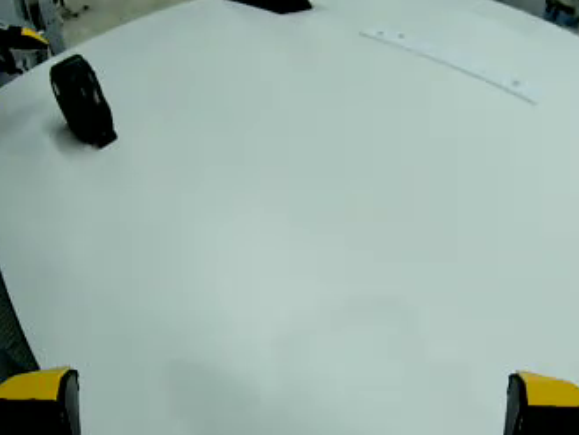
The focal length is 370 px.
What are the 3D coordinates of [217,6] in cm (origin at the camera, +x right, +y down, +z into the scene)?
(-15.0, -43.0, 66.5)

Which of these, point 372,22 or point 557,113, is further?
point 372,22

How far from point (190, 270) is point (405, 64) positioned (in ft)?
1.308

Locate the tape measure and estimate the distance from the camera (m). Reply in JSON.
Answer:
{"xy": [81, 99], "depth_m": 0.327}

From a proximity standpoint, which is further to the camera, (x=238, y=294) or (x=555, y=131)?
(x=555, y=131)

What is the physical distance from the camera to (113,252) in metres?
0.264

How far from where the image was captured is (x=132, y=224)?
0.282m

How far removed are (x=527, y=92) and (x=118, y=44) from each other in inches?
25.85

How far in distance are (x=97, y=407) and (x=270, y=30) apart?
22.09 inches

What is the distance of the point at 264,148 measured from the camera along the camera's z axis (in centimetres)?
34.1

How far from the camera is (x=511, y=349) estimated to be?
0.205 m

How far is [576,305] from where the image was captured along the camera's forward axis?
220 millimetres

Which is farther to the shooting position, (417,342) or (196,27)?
(196,27)

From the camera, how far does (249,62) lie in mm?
467

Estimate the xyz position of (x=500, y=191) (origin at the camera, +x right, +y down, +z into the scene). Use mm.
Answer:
(193, -21, 302)

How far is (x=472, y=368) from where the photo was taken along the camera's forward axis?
0.655 ft

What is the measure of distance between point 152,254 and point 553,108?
0.520m

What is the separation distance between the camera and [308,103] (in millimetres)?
395
